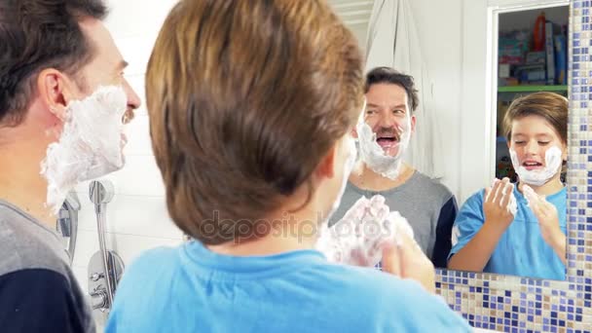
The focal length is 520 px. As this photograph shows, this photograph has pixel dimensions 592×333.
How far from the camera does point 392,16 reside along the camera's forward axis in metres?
1.23

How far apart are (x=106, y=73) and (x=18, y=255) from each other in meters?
0.45

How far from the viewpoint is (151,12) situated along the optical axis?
1.63 m

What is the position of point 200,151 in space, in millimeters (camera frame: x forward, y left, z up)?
(503, 93, 15)

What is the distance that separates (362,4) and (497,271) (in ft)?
2.29

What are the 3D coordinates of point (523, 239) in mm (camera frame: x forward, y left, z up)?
(1130, -496, -158)

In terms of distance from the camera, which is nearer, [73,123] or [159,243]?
[73,123]

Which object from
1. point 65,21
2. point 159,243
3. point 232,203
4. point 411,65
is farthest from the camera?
point 159,243

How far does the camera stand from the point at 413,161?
4.02 feet

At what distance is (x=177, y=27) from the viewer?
53cm

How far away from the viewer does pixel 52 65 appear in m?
1.01

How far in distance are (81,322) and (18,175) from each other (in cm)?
33

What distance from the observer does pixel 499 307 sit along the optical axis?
1169 millimetres

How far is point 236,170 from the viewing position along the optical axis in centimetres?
50

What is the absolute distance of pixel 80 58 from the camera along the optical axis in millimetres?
1076

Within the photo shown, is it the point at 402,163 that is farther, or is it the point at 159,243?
the point at 159,243

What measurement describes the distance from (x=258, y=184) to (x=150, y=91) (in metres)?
0.16

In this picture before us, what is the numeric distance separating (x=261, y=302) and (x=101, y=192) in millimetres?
1379

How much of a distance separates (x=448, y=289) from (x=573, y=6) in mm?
674

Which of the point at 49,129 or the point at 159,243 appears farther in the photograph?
the point at 159,243

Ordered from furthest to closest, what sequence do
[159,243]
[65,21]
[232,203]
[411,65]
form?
1. [159,243]
2. [411,65]
3. [65,21]
4. [232,203]

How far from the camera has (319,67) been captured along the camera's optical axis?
492mm

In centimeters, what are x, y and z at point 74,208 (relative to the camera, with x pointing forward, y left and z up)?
(183, 78, -15)
